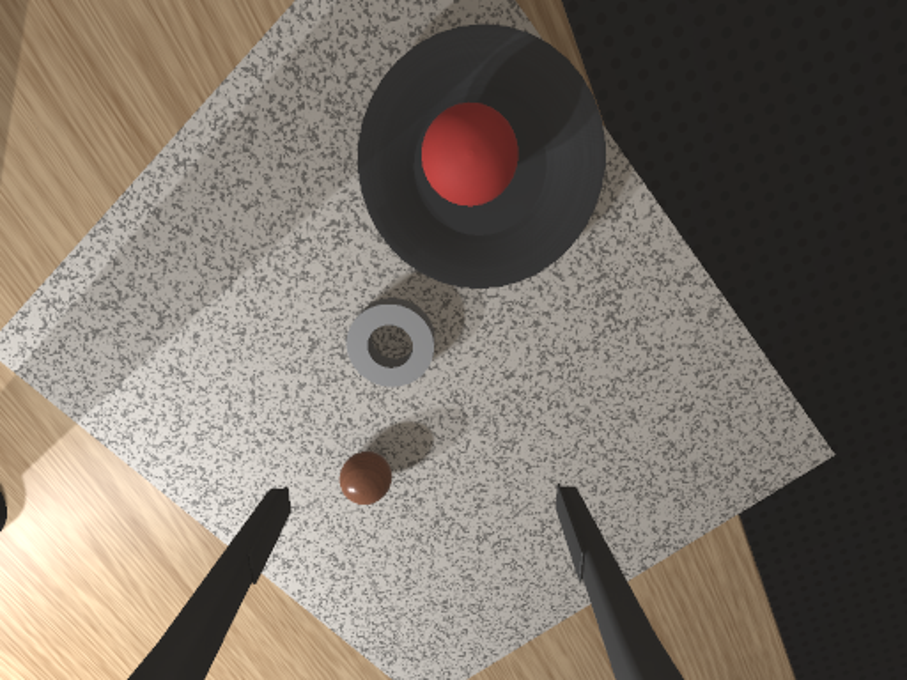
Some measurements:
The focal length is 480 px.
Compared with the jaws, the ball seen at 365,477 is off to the left.
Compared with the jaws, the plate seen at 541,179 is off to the right.
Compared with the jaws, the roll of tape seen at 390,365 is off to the left.
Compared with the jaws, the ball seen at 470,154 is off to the right.
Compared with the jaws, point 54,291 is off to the left.
